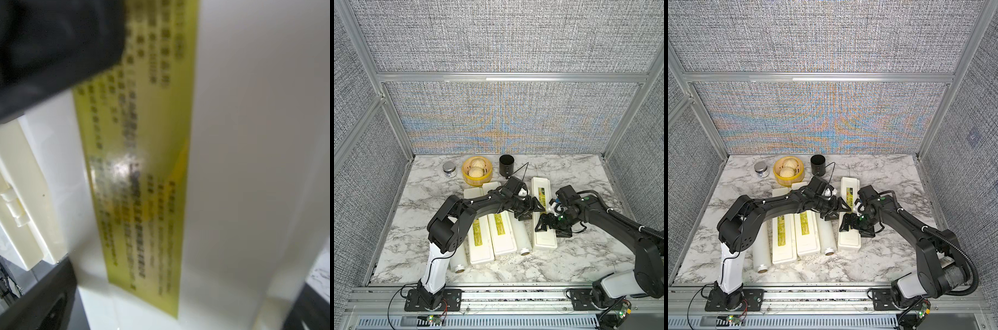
<question>Work out how far the point at (x=311, y=325) is from the camera's viewpoint. Report lengths in centimetres.</question>
<answer>6.7 cm</answer>
<question>quick check: the point at (x=86, y=188) or the point at (x=68, y=321) closer to cam?</question>
<answer>The point at (x=86, y=188)</answer>
<question>Let me know the depth of the point at (x=86, y=88). Report lengths in centimetres.</question>
<answer>5.5 cm</answer>
<question>From this vantage point, how far off is the point at (x=314, y=312), in centimetres?</question>
<answer>6.7 cm</answer>
<question>Tell me how far into the scene the point at (x=85, y=173) sits, measured from the camera. Report lengths in centimetres.</question>
<answer>6.5 cm</answer>
<question>What's the distance from my viewpoint to the point at (x=37, y=314), in centimetres?</question>
<answer>7.3 cm</answer>
